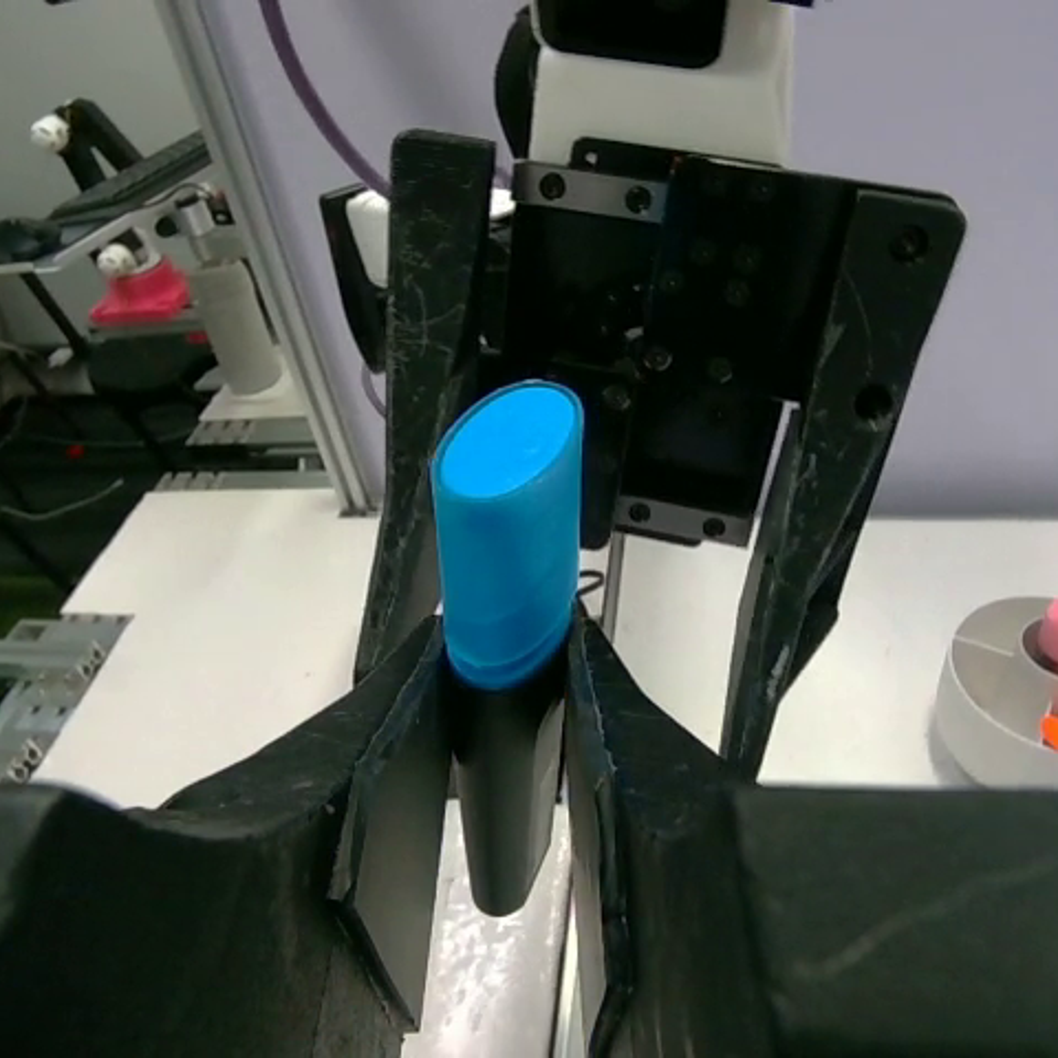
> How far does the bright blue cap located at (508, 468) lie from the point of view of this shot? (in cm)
About 10.3 cm.
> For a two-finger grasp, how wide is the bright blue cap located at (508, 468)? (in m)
About 0.019 m.
